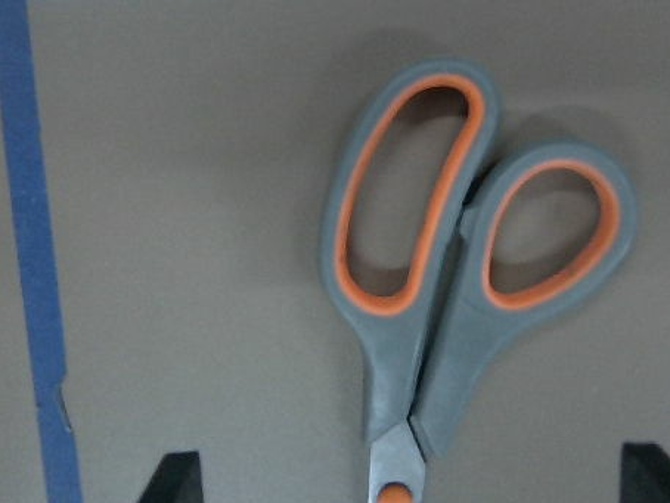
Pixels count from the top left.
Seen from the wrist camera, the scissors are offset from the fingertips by 0.003 metres to the right.
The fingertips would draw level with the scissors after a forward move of 0.029 metres.
